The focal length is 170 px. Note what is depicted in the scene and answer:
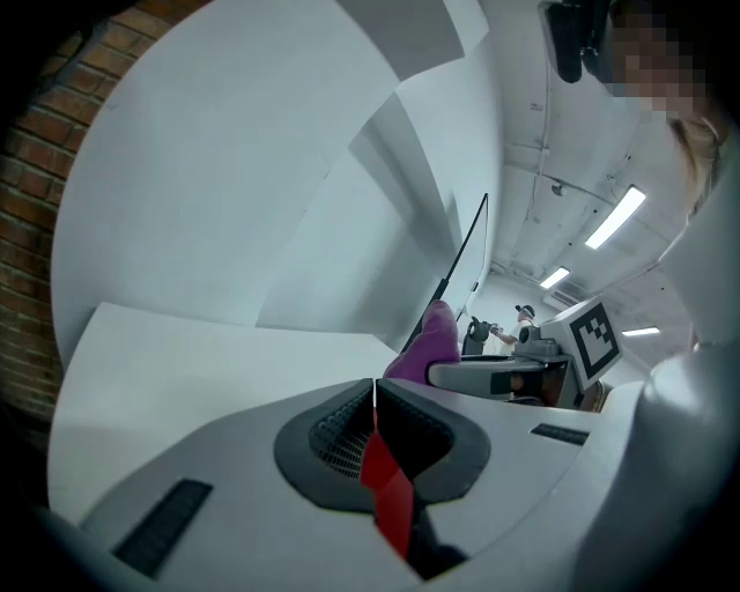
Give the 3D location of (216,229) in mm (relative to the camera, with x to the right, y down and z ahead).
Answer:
(-247, -104, 214)

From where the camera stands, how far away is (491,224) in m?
2.149

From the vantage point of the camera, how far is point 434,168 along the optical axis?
0.579 meters

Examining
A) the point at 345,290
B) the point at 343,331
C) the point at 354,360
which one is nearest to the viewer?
the point at 354,360

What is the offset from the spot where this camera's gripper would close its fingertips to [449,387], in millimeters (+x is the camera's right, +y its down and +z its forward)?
(61, 31, 28)

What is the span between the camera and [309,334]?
1.452 feet

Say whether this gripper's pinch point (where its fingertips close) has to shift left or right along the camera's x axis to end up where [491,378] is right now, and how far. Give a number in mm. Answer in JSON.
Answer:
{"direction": "right", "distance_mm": 91}

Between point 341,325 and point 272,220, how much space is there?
63.9 cm

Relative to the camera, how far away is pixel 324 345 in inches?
17.22

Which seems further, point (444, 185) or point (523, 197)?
point (523, 197)

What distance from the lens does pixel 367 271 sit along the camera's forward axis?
0.808 m

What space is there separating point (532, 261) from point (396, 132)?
14.865 ft

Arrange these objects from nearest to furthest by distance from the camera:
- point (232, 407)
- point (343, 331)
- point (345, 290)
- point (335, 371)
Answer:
point (232, 407), point (335, 371), point (345, 290), point (343, 331)

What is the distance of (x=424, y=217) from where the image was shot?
0.964 meters

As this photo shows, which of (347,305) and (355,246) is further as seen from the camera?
(347,305)

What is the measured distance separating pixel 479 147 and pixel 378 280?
1.141 meters

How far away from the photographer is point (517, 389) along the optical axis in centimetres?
11.0

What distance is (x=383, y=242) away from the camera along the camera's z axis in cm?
79.7

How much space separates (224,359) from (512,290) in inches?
216.38

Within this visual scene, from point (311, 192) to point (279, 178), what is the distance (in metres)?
0.069

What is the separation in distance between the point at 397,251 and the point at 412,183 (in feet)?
1.149

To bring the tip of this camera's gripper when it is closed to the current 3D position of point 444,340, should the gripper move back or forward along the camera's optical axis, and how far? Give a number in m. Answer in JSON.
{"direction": "forward", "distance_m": 0.050}

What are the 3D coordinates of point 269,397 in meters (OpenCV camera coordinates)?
(-0.143, 0.145, 0.204)

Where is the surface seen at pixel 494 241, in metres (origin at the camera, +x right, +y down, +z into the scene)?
(2.489, -1.087, 3.044)

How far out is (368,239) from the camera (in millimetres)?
723

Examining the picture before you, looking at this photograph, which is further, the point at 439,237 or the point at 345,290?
the point at 439,237

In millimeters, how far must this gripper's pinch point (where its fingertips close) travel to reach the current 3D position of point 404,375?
61
